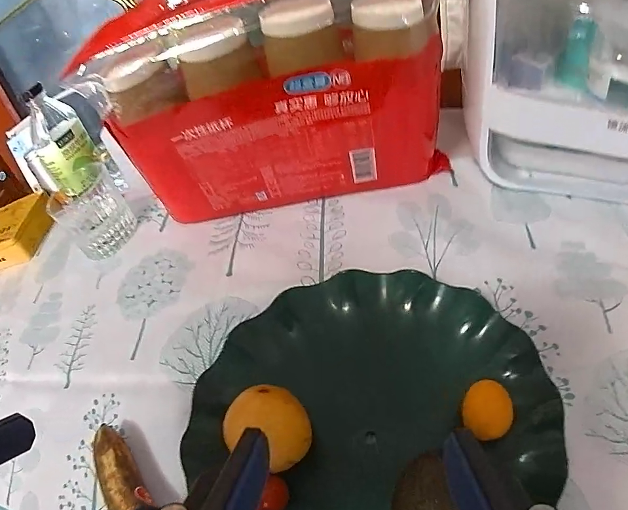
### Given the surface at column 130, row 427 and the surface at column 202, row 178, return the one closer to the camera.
the surface at column 130, row 427

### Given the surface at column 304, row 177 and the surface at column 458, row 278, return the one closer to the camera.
the surface at column 458, row 278

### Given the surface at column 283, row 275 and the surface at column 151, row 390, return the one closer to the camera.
the surface at column 151, row 390

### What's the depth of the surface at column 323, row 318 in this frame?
approx. 0.284 m

